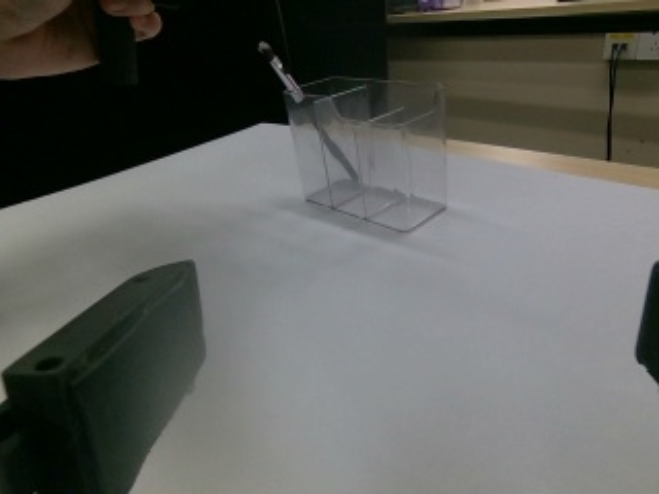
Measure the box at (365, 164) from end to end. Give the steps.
True span ≈ 12.1 cm
Endpoints: (365, 79), (365, 219)
Span in the image = 219 − 79 = 140 px
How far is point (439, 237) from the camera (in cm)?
33.6
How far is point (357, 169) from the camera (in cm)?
34.8
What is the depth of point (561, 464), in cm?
17.3
